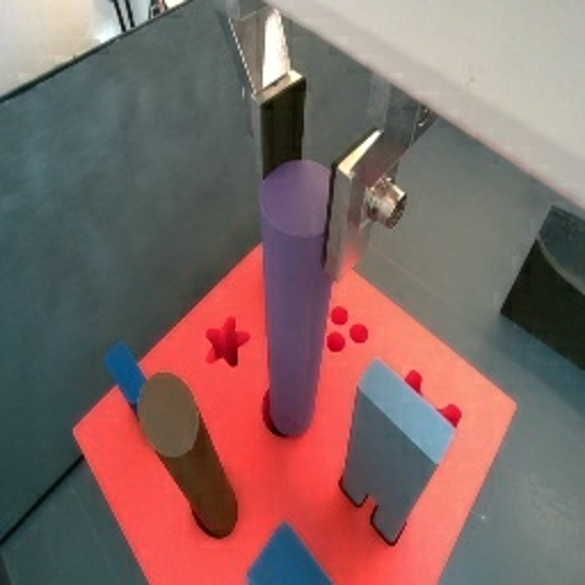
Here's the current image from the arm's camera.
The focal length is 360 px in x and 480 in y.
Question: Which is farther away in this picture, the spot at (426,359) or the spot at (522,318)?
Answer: the spot at (522,318)

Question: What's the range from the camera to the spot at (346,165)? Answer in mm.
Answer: approx. 105 millimetres

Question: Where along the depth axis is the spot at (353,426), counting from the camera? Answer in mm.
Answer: approx. 176 millimetres

